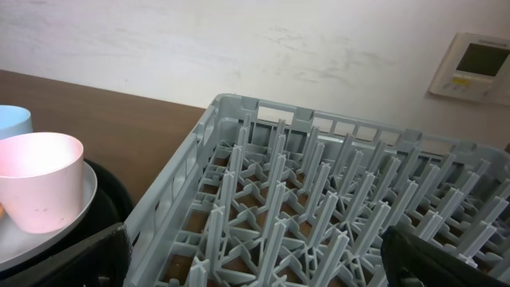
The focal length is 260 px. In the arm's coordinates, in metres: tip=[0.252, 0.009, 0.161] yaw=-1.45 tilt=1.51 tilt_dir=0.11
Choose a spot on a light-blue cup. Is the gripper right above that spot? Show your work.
Light-blue cup: pixel (14, 115)
Where the gripper would land: below the image
Error right in the image ≈ -0.265 m
Error up in the image ≈ 0.205 m
Image right, in the arm's axes = (cos(yaw), sin(yaw)) = (cos(-1.45), sin(-1.45)) = (0.121, -0.993)
Image up, in the arm's axes = (-sin(yaw), cos(yaw)) = (0.993, 0.121)
Move = error right × image right + error up × image up = -0.265 × (0.121, -0.993) + 0.205 × (0.993, 0.121) = (0.171, 0.288) m
Goal = tip + move = (0.252, 0.009) + (0.171, 0.288) = (0.423, 0.297) m
Distance to move = √(0.171² + 0.288²) = 0.335 m
Lined up (within 0.02 m)? 0.335 ≥ 0.02, so no
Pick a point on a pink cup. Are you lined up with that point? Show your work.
Pink cup: pixel (41, 155)
Where the gripper would land: below the image
Error right in the image ≈ -0.216 m
Error up in the image ≈ 0.169 m
Image right, in the arm's axes = (cos(yaw), sin(yaw)) = (cos(-1.45), sin(-1.45)) = (0.121, -0.993)
Image up, in the arm's axes = (-sin(yaw), cos(yaw)) = (0.993, 0.121)
Move = error right × image right + error up × image up = -0.216 × (0.121, -0.993) + 0.169 × (0.993, 0.121) = (0.142, 0.235) m
Goal = tip + move = (0.252, 0.009) + (0.142, 0.235) = (0.394, 0.244) m
Distance to move = √(0.142² + 0.235²) = 0.275 m
Lined up (within 0.02 m)? 0.275 ≥ 0.02, so no
